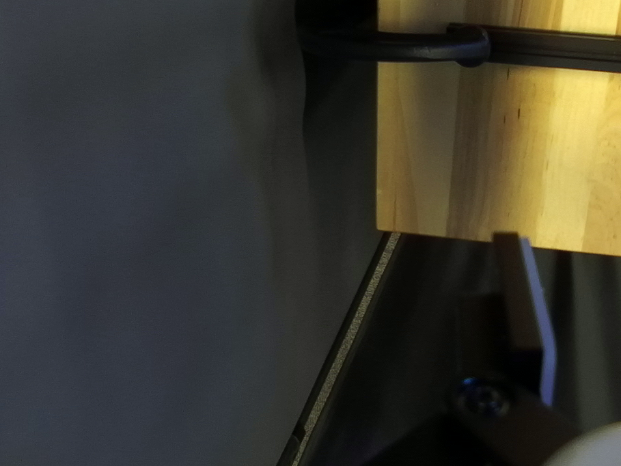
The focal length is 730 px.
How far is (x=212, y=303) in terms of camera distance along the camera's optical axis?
1.725 feet

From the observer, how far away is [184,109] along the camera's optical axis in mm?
470

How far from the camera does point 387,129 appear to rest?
0.518m

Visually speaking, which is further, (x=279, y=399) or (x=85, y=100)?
(x=279, y=399)

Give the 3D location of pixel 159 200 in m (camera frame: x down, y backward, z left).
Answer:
(-0.019, -0.454, 0.087)

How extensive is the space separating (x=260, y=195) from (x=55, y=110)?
0.228m

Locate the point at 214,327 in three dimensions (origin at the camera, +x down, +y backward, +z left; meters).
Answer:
(0.068, -0.533, 0.066)

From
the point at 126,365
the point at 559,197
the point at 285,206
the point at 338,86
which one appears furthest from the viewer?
the point at 338,86

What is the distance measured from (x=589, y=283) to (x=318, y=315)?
277 mm

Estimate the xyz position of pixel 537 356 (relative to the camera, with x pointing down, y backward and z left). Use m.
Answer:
(0.018, -0.103, -0.034)

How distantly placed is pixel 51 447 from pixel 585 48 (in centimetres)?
38.1

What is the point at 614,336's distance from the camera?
2.148 ft

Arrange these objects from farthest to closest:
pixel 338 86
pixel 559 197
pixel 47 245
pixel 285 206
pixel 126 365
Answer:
1. pixel 338 86
2. pixel 285 206
3. pixel 559 197
4. pixel 126 365
5. pixel 47 245

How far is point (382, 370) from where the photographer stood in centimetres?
71.3

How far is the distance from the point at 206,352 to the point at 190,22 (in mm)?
219

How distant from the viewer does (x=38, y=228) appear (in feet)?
1.197

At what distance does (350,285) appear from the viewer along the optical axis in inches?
31.71

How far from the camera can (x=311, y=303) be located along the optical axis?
70.7 centimetres

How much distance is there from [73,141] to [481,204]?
0.275 m

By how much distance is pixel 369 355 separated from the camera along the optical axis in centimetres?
72.9

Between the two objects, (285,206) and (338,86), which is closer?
(285,206)

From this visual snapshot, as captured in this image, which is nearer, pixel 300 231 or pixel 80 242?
pixel 80 242

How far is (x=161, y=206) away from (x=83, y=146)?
0.250 feet
